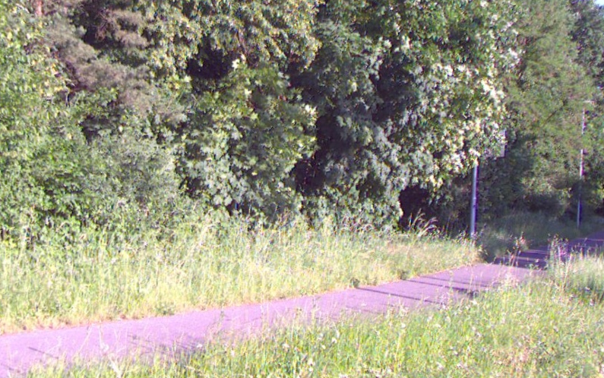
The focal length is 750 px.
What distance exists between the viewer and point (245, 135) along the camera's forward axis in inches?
607

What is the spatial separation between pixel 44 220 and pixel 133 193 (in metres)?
2.09

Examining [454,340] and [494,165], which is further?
[494,165]

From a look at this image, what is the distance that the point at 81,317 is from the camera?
8.06 metres

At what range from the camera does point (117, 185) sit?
1133cm

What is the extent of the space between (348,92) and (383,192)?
105 inches

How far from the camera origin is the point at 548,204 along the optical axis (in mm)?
45965

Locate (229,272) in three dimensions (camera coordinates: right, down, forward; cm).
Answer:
(-113, 123, 1153)

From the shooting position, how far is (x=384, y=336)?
640 centimetres

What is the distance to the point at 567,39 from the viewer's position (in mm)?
51076

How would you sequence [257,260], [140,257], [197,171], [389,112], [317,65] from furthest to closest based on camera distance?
[389,112]
[317,65]
[197,171]
[257,260]
[140,257]

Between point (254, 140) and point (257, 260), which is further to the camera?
point (254, 140)

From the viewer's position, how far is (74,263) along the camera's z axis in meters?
9.70

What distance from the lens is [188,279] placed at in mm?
10550

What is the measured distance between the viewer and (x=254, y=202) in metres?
15.1

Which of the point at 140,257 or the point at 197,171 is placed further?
the point at 197,171

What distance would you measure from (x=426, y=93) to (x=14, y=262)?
11.0 m

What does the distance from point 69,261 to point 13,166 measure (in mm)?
1490

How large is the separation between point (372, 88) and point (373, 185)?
2.74 metres

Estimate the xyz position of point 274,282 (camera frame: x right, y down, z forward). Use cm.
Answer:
(-43, 136, 1151)

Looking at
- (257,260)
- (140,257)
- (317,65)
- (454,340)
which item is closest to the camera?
(454,340)

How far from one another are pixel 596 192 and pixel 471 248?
47.9 meters

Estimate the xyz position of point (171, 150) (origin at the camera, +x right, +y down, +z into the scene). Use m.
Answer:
(-2.51, -0.72, 14.29)
